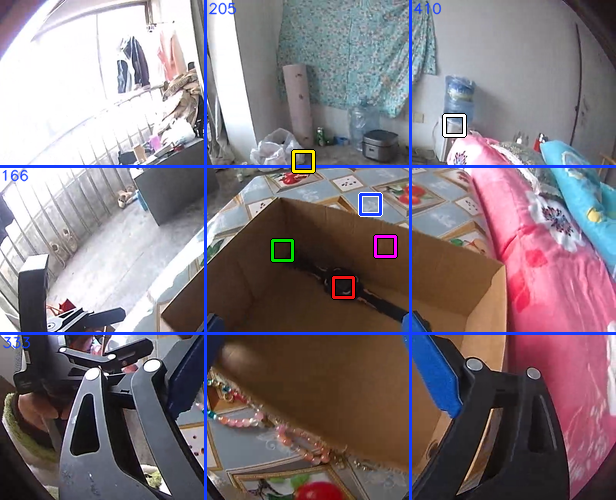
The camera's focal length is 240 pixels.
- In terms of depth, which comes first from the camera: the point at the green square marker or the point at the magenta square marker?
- the point at the magenta square marker
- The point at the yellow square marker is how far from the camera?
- 173.2 cm
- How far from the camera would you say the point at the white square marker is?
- 140.2 cm
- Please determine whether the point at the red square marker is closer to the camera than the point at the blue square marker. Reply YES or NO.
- YES
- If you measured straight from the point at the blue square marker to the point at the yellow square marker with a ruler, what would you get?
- 140.1 cm
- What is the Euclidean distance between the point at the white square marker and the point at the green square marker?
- 182.1 cm
